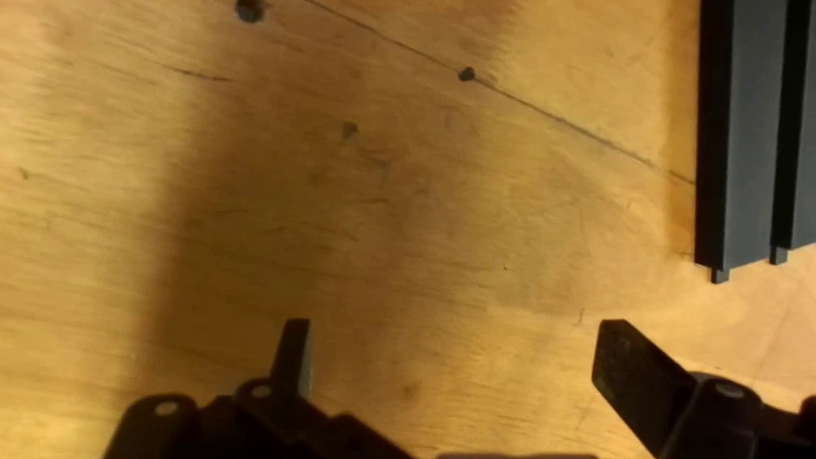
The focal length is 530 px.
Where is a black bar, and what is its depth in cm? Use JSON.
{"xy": [740, 22], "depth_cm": 20.3}
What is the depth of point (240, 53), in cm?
16.4
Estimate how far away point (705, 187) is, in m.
0.23
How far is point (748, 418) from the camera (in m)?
0.10
